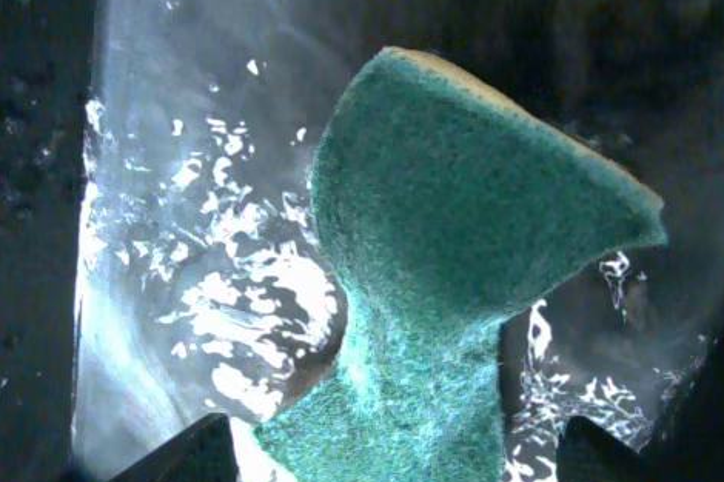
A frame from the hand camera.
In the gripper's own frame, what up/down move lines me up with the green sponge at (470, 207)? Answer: up 4.1 centimeters
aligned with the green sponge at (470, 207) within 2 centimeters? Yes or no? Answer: no
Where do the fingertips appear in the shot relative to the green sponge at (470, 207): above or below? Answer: below
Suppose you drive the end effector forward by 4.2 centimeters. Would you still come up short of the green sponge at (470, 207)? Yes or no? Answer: no
